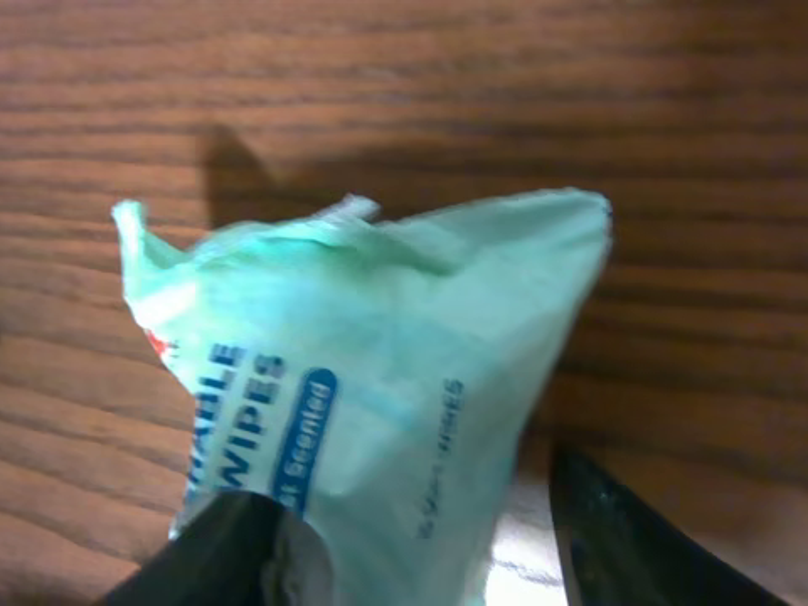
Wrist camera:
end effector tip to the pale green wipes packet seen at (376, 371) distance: 0.033 meters.
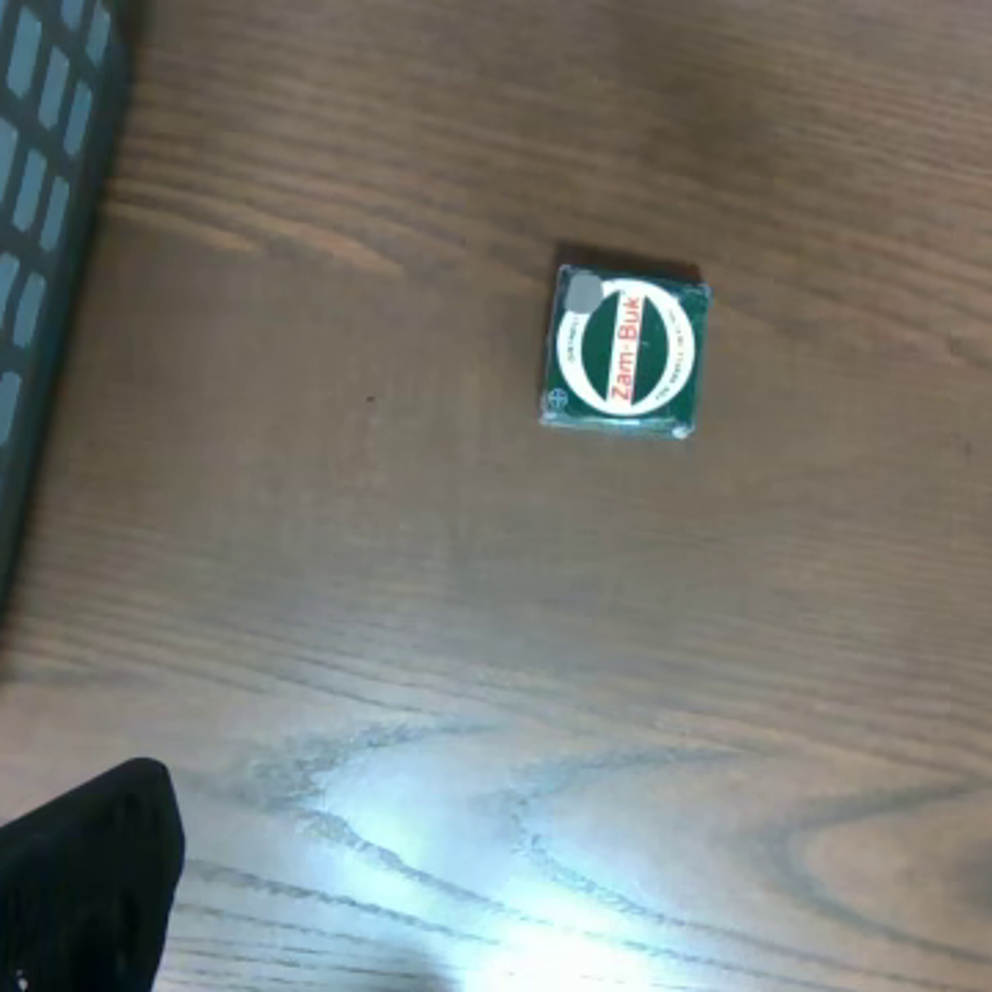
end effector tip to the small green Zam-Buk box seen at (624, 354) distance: 0.283 meters.
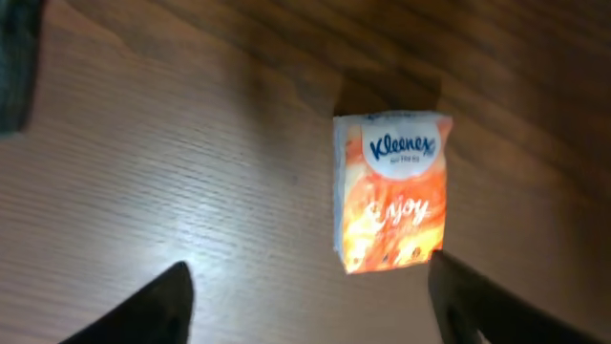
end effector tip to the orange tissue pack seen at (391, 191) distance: 0.063 meters.
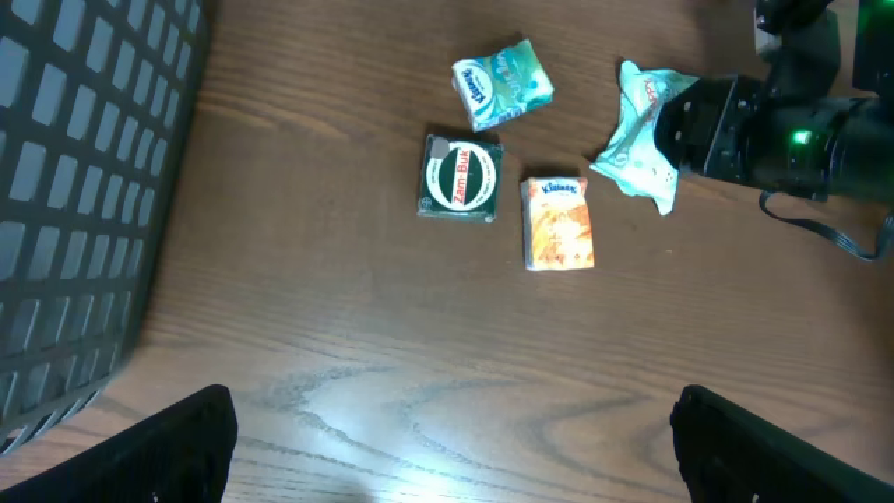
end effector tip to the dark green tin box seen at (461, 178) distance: 0.282 meters.
